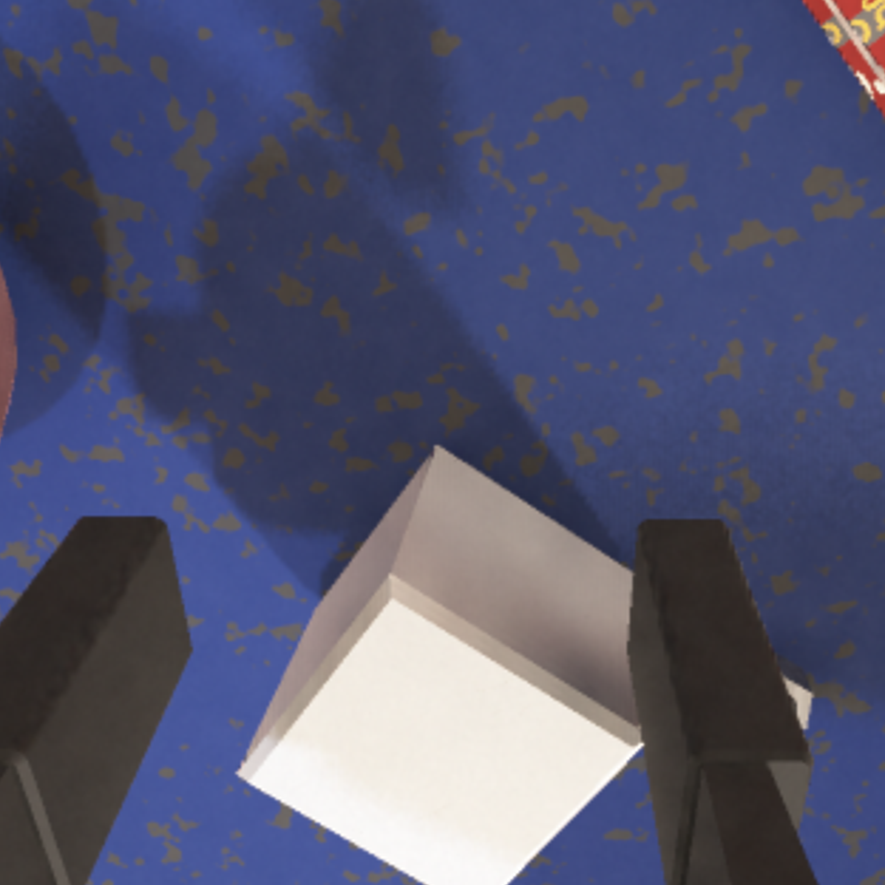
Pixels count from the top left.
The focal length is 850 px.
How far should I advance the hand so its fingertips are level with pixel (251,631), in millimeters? 25 mm
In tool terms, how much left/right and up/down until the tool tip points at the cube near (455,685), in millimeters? Right by 5 mm, down by 7 mm
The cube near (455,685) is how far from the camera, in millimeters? 81 mm
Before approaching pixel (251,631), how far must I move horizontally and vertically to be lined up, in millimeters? Left by 26 mm, down by 29 mm
